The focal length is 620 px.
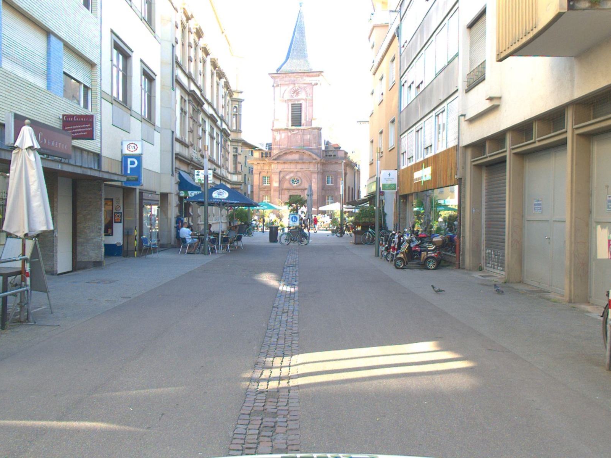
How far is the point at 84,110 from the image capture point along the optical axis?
17293 mm

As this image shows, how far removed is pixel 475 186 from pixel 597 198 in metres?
7.21

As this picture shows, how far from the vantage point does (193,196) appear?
105ft

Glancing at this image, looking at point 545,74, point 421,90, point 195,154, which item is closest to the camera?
point 545,74

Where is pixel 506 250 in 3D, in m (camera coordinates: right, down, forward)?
(5.06, 0.53, 15.60)

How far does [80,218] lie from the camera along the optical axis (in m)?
18.8

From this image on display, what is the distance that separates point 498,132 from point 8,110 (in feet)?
38.7

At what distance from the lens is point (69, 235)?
18.5 metres

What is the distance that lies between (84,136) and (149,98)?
1150 cm

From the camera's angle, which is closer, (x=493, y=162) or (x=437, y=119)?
(x=493, y=162)

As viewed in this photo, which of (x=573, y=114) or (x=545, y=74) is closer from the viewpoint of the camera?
(x=573, y=114)

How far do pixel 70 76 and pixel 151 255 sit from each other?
9.59m

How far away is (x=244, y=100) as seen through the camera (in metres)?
57.7

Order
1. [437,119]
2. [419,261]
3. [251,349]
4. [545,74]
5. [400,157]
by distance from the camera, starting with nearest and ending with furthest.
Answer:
[251,349]
[545,74]
[419,261]
[437,119]
[400,157]

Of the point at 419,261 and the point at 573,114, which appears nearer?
the point at 573,114

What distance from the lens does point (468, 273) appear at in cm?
1773

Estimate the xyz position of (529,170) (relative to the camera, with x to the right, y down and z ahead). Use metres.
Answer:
(5.51, -1.37, 15.23)

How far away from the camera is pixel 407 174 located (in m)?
29.1

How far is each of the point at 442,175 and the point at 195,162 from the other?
1767 centimetres

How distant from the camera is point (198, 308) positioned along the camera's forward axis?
10.8m

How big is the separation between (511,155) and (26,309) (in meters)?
11.5

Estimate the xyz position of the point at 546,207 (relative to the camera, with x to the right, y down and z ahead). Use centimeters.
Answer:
(554, -47, 1426)

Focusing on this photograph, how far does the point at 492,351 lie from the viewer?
24.6ft
